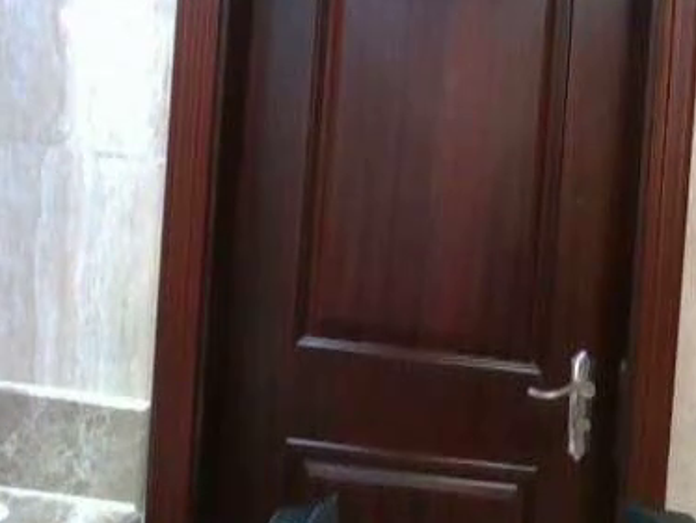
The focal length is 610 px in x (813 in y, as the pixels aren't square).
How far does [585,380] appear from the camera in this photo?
1.01 m

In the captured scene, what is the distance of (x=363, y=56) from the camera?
109.2 centimetres

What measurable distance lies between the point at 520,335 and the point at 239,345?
490mm

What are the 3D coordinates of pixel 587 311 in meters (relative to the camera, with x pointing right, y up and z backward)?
(0.424, -0.065, -1.024)

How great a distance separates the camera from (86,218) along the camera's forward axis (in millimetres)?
1039

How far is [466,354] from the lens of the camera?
41.36 inches

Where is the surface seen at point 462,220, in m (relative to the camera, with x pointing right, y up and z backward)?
(0.204, 0.055, -1.062)

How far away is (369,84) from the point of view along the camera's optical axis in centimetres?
108.9

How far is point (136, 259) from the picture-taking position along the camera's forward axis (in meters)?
1.03

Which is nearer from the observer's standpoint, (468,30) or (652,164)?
(652,164)

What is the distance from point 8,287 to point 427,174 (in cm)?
67.8

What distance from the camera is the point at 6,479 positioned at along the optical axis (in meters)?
1.00

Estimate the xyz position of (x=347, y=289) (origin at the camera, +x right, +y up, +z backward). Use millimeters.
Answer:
(2, -37, -1077)

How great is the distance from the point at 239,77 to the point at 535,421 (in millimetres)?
673

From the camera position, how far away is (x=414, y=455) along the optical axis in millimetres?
1051

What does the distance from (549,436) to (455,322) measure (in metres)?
0.23

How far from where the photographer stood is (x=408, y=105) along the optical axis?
42.54 inches

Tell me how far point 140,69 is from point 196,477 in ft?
1.62

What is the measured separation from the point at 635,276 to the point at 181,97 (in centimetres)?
75.3

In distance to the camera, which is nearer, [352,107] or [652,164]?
[652,164]
